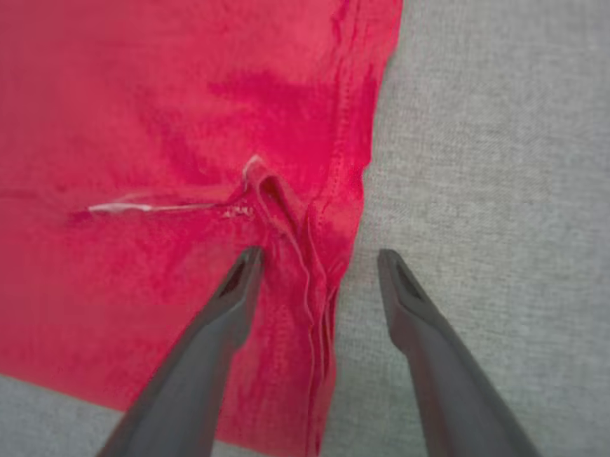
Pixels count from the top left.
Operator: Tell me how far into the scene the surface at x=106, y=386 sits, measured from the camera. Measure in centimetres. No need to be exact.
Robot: approximately 12 centimetres
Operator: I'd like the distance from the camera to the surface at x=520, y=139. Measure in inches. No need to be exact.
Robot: approximately 4 inches
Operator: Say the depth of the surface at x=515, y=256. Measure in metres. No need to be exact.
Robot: approximately 0.11 metres
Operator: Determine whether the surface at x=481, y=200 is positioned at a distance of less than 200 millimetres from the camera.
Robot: yes
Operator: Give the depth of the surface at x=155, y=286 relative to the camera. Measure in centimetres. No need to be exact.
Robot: approximately 12 centimetres
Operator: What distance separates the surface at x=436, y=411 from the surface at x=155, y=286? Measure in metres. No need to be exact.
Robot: approximately 0.11 metres
